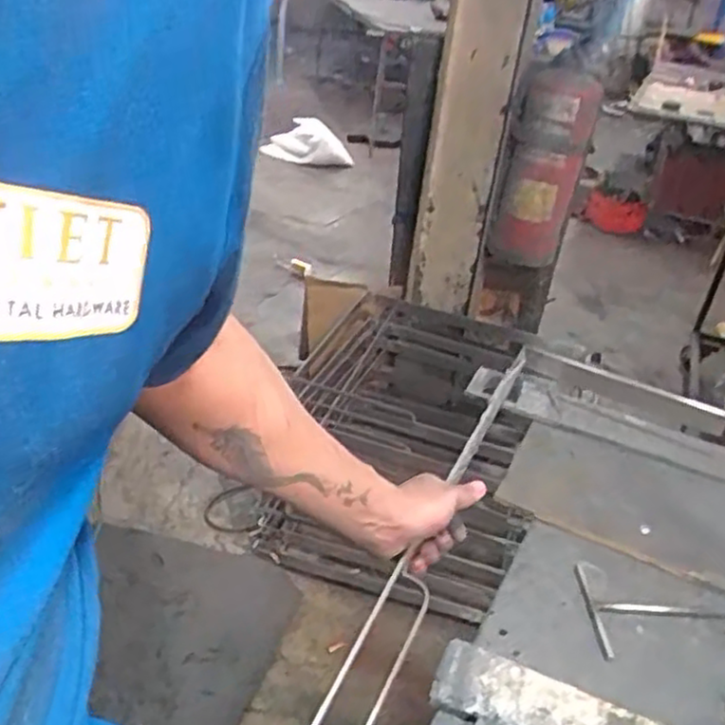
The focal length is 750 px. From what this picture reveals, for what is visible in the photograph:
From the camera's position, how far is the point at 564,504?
78.3 centimetres

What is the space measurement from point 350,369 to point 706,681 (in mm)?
1574

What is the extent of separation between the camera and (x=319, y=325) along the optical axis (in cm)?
227.2

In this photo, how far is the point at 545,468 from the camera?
839 millimetres

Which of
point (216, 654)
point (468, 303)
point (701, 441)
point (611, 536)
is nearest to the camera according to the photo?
point (611, 536)

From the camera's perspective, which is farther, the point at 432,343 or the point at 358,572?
the point at 432,343

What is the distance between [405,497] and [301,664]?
3.615 feet

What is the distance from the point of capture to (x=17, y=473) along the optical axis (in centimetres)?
20.1

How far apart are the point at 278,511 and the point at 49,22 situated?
173.0 centimetres

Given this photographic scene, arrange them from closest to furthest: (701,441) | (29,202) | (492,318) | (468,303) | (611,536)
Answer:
1. (29,202)
2. (611,536)
3. (701,441)
4. (468,303)
5. (492,318)

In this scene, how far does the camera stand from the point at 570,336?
105.17 inches

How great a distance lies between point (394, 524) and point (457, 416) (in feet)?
4.83

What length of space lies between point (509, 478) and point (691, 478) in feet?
0.64

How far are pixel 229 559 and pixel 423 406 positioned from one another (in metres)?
0.71

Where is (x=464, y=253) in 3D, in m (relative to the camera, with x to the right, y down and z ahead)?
(0.279, -0.297, 2.053)

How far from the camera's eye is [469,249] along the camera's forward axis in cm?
204.9

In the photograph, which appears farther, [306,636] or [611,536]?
[306,636]

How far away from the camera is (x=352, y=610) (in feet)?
5.48

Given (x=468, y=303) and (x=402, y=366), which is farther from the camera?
(x=402, y=366)

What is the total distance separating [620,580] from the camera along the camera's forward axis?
0.67 meters

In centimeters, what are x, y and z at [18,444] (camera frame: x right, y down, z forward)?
(-9.0, 2.1, 19.7)

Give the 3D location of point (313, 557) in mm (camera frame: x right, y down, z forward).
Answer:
(-115, 459, 1769)

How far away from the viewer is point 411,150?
6.945 feet
